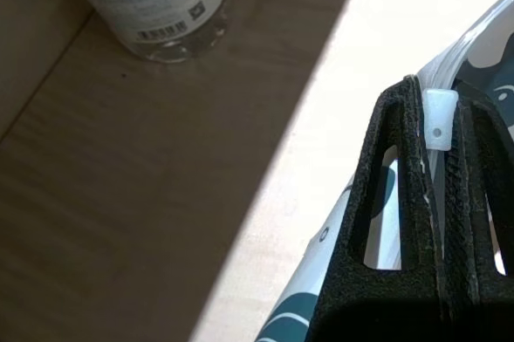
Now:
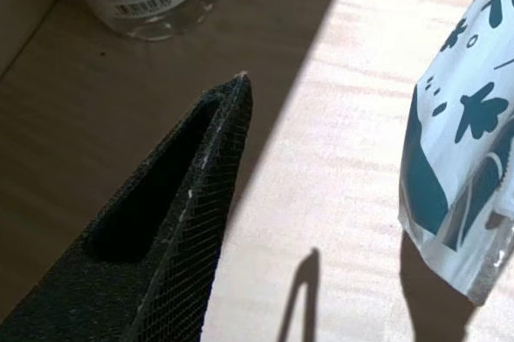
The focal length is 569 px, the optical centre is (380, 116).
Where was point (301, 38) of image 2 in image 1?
[305, 61]
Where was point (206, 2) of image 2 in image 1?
[218, 27]
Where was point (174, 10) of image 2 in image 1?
[189, 36]
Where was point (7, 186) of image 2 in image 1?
[36, 196]
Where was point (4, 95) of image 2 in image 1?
[34, 113]
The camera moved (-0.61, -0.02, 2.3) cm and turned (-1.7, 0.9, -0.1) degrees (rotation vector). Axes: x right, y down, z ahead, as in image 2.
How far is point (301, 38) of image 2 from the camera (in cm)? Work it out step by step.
Match in image 1: (305, 61)
Lens distortion: small
Without the rotation = (305, 61) rotated by (1.7, -0.9, 0.1) degrees = (296, 44)
Shift in y = 44 − 38 = 6 px, too small to triangulate
Depth by eye ≈ 29.3 cm
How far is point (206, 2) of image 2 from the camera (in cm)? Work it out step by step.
Match in image 1: (218, 27)
Lens distortion: small
Without the rotation = (218, 27) rotated by (1.7, -0.9, 0.1) degrees = (208, 9)
Shift in y = 9 − 2 = 7 px, too small to triangulate
Depth by eye ≈ 29.2 cm
